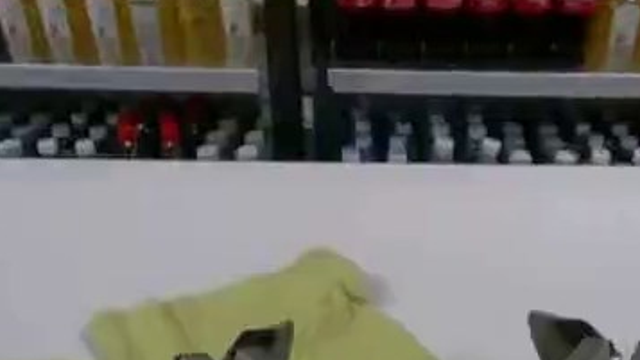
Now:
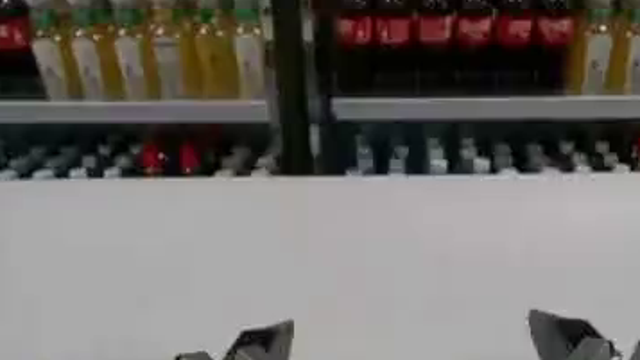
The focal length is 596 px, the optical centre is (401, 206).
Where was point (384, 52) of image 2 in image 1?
[387, 18]
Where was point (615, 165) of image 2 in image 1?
[634, 150]
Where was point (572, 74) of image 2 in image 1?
[595, 48]
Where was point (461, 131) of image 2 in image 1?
[468, 107]
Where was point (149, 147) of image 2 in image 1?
[127, 118]
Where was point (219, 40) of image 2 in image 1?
[204, 0]
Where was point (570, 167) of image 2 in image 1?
[587, 151]
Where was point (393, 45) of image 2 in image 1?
[397, 11]
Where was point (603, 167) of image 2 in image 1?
[622, 153]
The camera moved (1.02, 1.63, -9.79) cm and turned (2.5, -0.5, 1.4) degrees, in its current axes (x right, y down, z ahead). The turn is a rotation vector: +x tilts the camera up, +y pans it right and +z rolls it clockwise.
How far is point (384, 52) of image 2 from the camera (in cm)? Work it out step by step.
In image 1: (387, 18)
Lens distortion: small
Corrected for the turn = (387, 18) rotated by (-2.5, 0.5, -1.4) degrees = (388, 47)
Disparity in y = 47 − 52 = -5 px, too small to triangulate
Depth by eye ≈ 108.3 cm
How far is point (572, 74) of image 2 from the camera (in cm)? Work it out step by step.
In image 1: (595, 48)
Lens distortion: small
Corrected for the turn = (595, 48) rotated by (-2.5, 0.5, -1.4) degrees = (595, 70)
Disparity in x = 595 − 572 = 23 px
Pixels from centre = 595 − 401 = 194 px
Depth = (focal length × move right − pixels from centre × move ahead) ÷ disparity = (596 × 1.02 − 194 × (-9.79)) ÷ 23 = (607.92 − (-1899.26)) ÷ 23 = 2507.18 ÷ 23 = 109.0 cm
